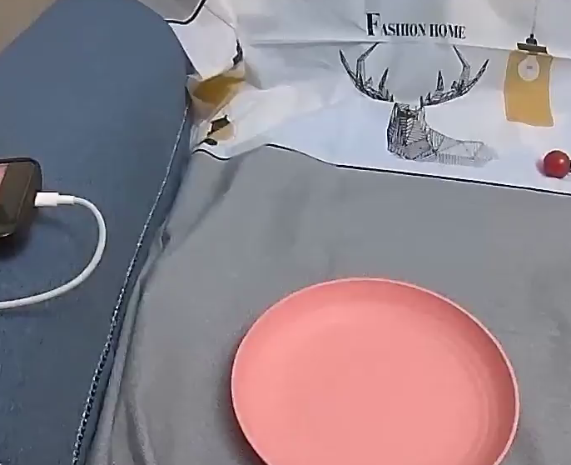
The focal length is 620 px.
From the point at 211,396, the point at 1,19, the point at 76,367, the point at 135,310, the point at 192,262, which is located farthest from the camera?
the point at 1,19

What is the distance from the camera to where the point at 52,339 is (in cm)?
32.9

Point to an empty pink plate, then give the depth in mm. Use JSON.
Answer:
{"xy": [374, 393], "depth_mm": 420}

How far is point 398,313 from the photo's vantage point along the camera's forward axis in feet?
1.548

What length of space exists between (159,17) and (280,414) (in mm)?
460

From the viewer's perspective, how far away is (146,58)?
1.915 ft

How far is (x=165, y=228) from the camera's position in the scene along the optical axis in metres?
0.560

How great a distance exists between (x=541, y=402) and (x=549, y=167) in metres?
0.312

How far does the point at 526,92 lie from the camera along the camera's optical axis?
0.726 metres

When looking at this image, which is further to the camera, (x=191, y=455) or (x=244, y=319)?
(x=244, y=319)

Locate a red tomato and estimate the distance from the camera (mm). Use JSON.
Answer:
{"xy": [558, 164], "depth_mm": 633}

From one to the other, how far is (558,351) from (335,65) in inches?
17.68

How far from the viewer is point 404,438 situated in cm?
39.2

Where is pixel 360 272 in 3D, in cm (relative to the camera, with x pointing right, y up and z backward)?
(6.4, -3.3, -52.4)

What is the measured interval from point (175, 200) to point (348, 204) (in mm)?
167

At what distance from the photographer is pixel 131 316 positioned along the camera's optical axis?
0.458m

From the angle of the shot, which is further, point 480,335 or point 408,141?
point 408,141

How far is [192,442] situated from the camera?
383 millimetres

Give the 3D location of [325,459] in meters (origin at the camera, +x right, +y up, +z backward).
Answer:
(0.027, -0.145, -0.379)
